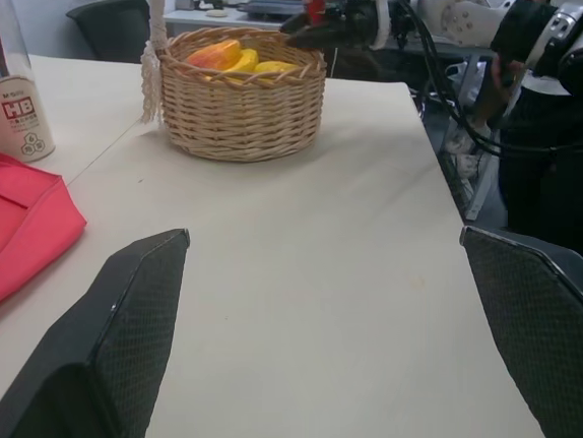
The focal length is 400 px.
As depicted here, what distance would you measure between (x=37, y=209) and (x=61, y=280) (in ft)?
0.265

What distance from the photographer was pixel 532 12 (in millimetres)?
376

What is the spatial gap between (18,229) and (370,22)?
387mm

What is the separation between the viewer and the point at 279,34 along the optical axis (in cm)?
50.2

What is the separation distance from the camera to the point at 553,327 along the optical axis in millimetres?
71

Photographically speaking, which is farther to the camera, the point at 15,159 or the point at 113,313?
the point at 15,159

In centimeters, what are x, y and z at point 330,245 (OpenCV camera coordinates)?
(3.3, 2.2, 34.2)

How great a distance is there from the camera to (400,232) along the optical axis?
1.194ft

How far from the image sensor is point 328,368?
24.3 cm

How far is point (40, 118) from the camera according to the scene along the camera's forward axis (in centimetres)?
42.0

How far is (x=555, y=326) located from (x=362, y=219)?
0.307 metres

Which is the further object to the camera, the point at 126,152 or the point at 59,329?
the point at 126,152

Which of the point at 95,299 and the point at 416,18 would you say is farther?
the point at 416,18

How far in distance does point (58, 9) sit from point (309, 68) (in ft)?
2.455

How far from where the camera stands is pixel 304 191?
0.408 metres

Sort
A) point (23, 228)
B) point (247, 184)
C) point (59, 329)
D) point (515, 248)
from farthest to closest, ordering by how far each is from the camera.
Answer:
point (247, 184), point (23, 228), point (515, 248), point (59, 329)

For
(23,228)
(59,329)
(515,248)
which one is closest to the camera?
(59,329)

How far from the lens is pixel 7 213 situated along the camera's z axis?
1.080 ft

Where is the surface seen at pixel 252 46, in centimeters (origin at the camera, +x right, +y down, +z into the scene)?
(-5.2, -23.1, 52.8)

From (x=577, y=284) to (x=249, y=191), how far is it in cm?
34.8

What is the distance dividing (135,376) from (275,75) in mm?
366

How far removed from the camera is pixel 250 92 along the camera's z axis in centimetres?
39.4

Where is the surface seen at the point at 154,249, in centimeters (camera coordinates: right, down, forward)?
(-2.8, 0.6, 8.0)
